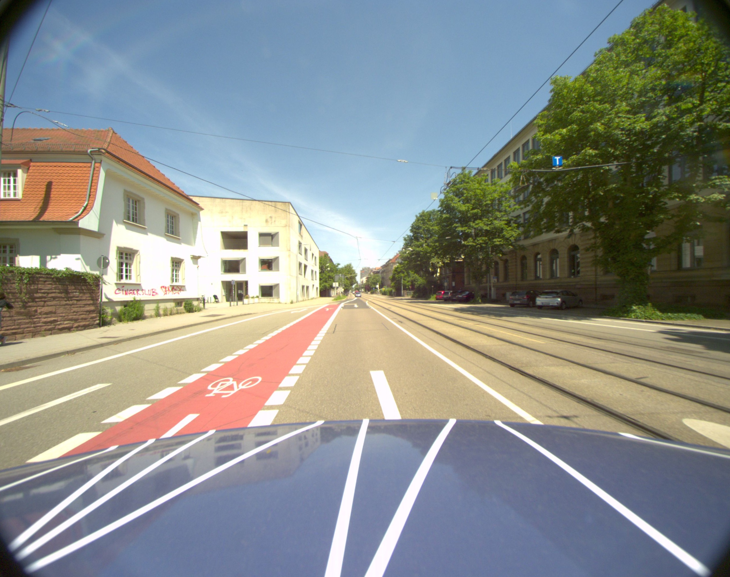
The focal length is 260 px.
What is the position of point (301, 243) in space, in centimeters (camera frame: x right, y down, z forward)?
(-1065, -784, 4221)

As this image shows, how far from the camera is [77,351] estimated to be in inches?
306

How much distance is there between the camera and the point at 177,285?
58.4 feet

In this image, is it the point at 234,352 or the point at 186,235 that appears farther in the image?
the point at 186,235

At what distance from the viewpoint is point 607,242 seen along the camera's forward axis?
47.6 feet

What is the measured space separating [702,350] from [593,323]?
591 centimetres

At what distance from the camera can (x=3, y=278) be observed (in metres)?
8.02

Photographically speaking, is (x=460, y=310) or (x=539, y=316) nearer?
(x=539, y=316)

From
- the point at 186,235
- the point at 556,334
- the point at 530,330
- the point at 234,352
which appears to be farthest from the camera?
the point at 186,235

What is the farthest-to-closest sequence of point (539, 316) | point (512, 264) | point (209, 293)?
point (209, 293) > point (512, 264) > point (539, 316)

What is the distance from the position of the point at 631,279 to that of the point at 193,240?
89.7 ft

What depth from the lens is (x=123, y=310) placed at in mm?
13307

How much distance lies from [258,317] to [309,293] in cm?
3175

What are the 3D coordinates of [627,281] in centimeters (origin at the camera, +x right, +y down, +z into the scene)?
(1322, -47, 1297)

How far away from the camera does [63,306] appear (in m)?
9.79

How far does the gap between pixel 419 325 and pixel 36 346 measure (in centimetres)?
1377

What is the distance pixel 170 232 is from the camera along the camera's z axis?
56.5 ft

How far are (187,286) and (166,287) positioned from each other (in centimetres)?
220

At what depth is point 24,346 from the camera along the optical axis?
827 centimetres

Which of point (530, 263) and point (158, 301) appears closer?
point (158, 301)

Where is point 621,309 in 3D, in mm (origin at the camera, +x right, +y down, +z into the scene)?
(13012, 924, 13068)

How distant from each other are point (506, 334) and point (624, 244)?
10133 mm

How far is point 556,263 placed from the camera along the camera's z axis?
86.3 ft
